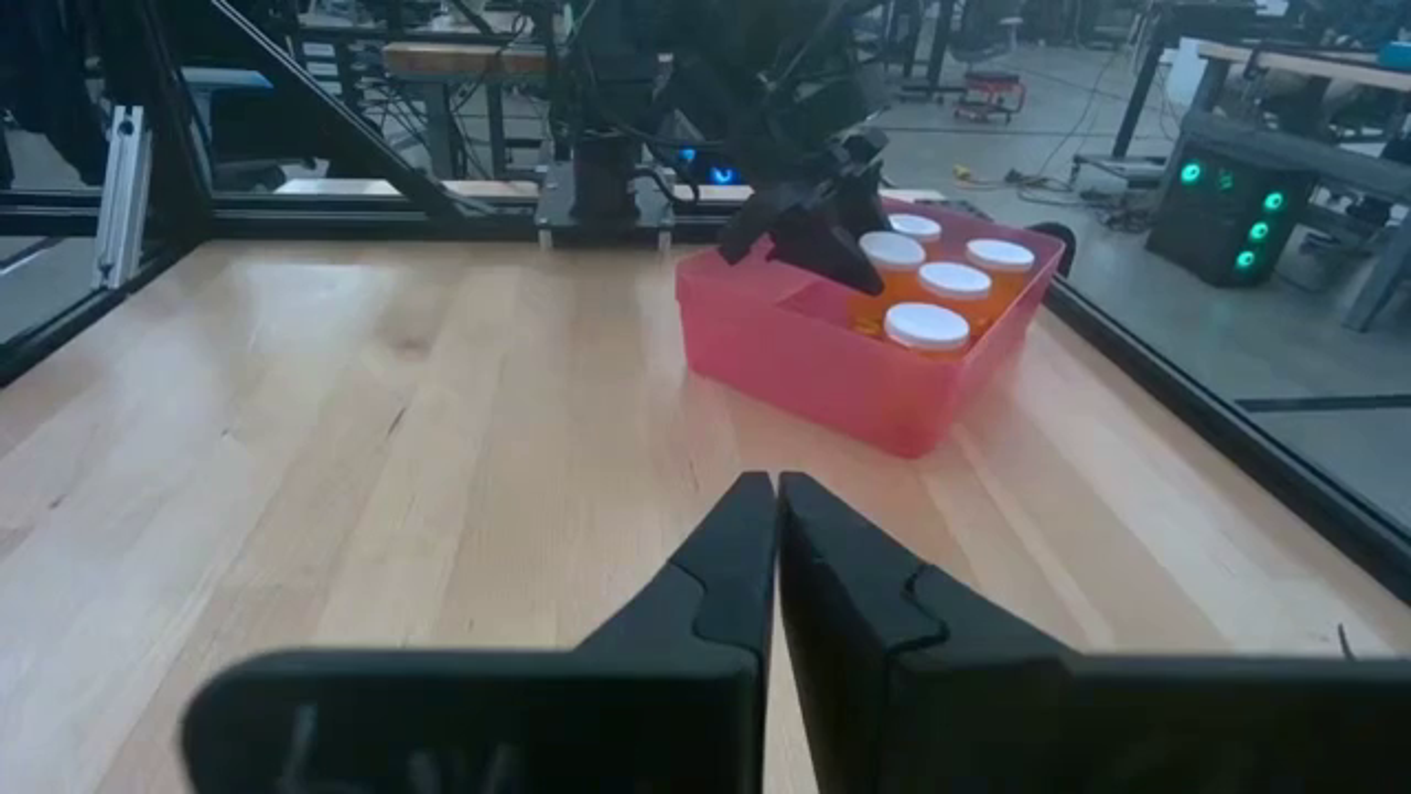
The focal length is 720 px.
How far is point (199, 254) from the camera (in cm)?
60.1
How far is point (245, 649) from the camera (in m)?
0.270
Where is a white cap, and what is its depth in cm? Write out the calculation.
Position in the image: (929, 327)
Edge pixels: (885, 326), (968, 326)
Span in the image = 968 - 885 = 83 px
Real span ≈ 4.8 cm
Distance = focal length · real span / span in the image = 720 · 4.8 / 83 = 41.6 cm
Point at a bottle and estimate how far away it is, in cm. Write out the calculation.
Position in the image: (957, 285)
Edge pixels: (930, 264), (995, 317)
Span in the image = √((995 - 930)² + (317 - 264)²) = 84 px
Real span ≈ 5.3 cm
Distance = focal length · real span / span in the image = 720 · 5.3 / 84 = 45.4 cm
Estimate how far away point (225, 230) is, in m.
0.627
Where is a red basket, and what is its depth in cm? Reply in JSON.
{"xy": [777, 345], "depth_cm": 42.1}
